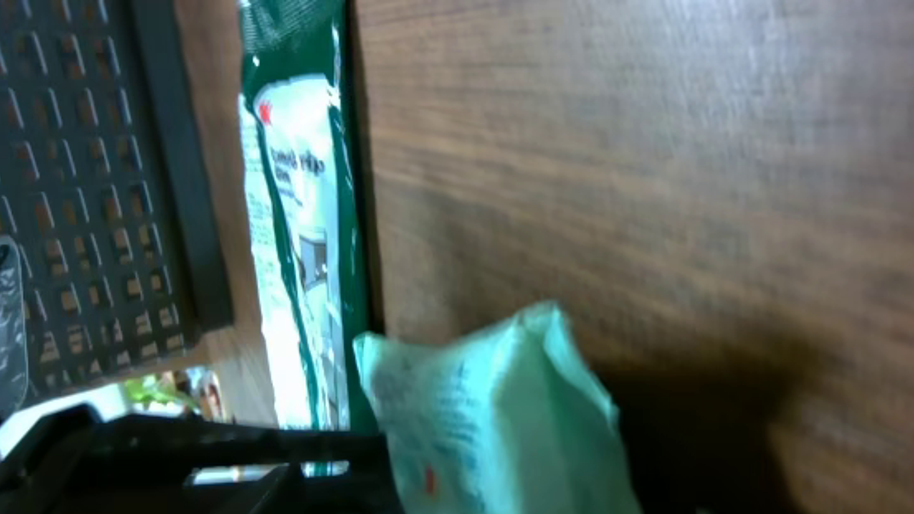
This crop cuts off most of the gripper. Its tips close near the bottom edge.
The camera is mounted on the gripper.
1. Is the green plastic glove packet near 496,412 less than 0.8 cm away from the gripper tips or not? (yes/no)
no
